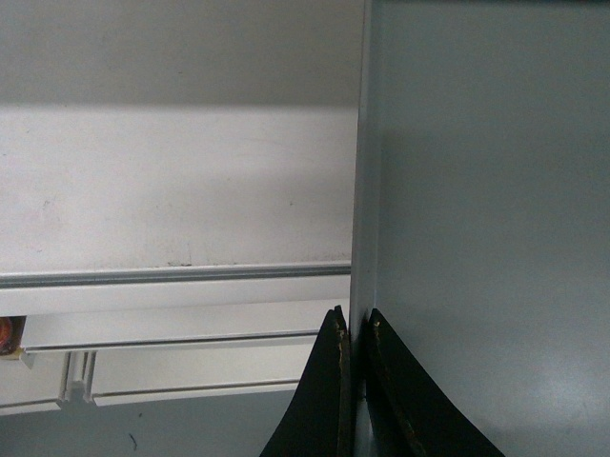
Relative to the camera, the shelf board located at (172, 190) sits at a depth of 25.5 cm.
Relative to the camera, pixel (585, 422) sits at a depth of 10.5 cm.
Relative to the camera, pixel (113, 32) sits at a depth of 30.6 cm.
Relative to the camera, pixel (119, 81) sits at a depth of 28.6 cm.
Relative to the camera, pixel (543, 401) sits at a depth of 10.4 cm.
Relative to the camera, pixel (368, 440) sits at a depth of 8.7 cm.
